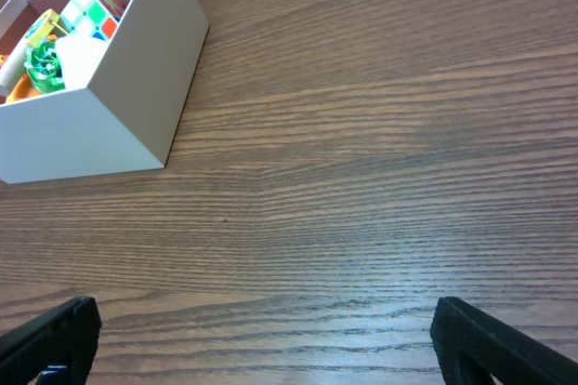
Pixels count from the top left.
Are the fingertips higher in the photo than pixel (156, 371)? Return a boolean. true
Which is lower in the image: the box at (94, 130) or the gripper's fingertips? the gripper's fingertips
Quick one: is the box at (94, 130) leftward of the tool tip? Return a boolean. true
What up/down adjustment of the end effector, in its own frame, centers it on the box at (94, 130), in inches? 0.2in up
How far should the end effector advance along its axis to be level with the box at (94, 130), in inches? 6.9in
